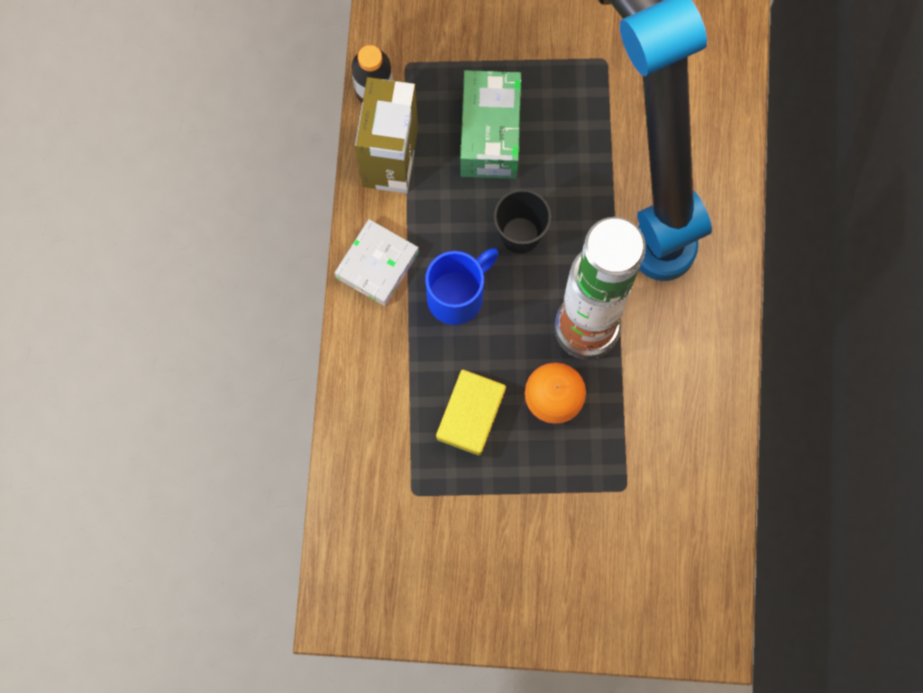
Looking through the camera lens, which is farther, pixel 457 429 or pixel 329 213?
pixel 329 213

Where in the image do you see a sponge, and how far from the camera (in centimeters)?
[470,412], 207.9 centimeters

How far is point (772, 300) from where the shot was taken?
106.57 inches

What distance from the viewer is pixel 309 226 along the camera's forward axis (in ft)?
9.28

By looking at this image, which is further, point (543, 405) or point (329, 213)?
point (329, 213)

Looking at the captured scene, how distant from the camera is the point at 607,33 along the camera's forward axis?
223.1 centimetres

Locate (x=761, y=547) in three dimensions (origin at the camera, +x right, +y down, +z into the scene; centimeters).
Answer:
(48.7, 32.6, 265.5)

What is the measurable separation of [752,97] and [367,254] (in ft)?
1.85

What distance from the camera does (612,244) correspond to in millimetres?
1768

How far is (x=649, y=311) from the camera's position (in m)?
2.14

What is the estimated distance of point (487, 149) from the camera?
2117mm

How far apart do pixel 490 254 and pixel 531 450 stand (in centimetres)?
25.6

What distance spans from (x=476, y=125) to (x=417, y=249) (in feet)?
0.58

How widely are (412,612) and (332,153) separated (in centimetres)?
106.2

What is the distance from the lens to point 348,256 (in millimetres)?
2130

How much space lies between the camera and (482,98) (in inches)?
83.98

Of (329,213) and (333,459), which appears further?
(329,213)

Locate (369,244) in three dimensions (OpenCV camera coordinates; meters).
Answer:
(-0.121, -0.132, 2.134)
